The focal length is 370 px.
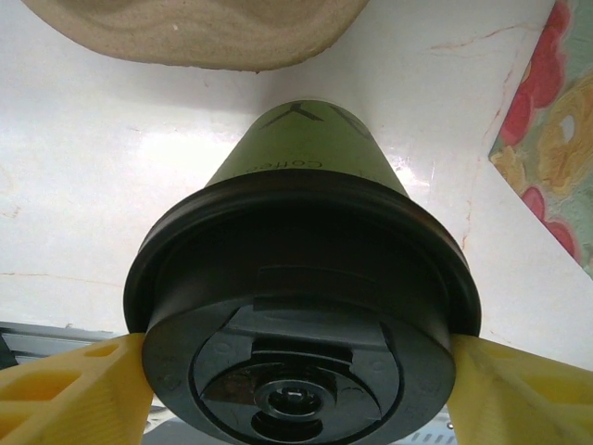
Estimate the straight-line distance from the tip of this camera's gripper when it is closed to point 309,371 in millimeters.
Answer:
19

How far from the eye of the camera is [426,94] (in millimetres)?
161

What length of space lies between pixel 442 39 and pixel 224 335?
0.474 feet

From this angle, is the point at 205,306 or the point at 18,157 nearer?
the point at 205,306

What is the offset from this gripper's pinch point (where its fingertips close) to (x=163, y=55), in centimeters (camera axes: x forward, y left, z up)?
(0.7, 3.8, 8.0)

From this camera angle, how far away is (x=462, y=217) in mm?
197

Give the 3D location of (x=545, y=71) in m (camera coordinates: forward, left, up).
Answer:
(0.140, -0.097, 0.059)

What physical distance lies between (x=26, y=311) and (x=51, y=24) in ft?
0.80

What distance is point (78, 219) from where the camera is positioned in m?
0.21

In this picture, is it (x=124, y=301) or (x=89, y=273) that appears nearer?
(x=124, y=301)

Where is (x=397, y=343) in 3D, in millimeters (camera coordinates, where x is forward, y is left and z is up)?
(69, -20, -23)

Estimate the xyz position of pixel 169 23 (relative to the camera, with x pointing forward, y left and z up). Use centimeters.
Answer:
(9.6, 3.3, 5.3)

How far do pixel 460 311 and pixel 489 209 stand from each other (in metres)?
0.13

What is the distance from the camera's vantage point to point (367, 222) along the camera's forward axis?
75mm

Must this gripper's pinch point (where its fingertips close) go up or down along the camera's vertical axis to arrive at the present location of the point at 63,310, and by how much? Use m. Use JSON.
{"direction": "down", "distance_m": 0.030}

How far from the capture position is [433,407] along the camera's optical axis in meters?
0.08

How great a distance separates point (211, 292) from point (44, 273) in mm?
233

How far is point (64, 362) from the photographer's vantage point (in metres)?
0.07

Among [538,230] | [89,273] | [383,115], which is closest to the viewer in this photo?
[383,115]

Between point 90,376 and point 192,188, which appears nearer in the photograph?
point 90,376

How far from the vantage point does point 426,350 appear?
0.229ft

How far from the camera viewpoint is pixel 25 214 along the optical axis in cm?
21.3

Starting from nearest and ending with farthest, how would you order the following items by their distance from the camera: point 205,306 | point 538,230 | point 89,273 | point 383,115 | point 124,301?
point 205,306
point 124,301
point 383,115
point 538,230
point 89,273

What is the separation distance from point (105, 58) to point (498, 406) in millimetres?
186

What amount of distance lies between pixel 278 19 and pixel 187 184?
11.5 centimetres

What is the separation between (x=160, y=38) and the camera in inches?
3.87

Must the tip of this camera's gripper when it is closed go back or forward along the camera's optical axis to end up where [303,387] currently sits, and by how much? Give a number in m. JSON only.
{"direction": "back", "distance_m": 0.019}
